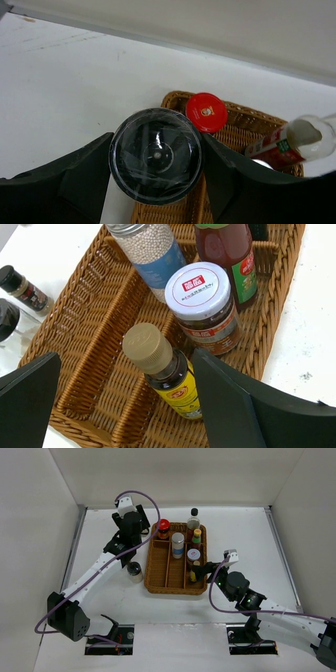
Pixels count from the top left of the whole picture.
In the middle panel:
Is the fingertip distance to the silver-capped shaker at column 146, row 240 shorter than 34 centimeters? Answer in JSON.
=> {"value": true}
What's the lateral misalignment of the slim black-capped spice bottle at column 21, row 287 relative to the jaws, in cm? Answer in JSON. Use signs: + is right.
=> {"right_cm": -18.2}
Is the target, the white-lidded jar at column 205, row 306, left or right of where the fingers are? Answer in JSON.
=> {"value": "right"}
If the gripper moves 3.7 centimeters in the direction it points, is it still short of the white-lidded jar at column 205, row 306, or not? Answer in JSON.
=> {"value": true}
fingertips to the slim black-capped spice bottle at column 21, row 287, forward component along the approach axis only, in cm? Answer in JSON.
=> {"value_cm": 24.9}
